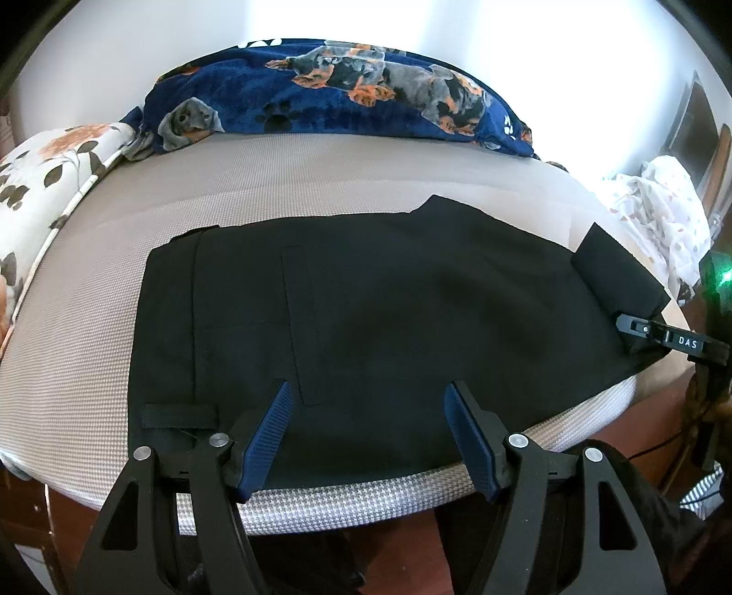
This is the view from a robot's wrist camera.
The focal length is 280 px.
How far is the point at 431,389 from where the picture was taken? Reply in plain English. I'd estimate 6.4 inches.
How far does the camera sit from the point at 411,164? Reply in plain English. Somewhere near 15.1 inches.
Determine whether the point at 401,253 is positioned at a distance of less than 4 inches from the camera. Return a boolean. False
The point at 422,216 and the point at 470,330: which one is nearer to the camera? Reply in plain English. The point at 470,330 is nearer.
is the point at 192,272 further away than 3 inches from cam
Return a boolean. True
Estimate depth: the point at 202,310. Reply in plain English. 6.2 inches, roughly.
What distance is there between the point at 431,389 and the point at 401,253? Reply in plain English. Around 4.2 inches.
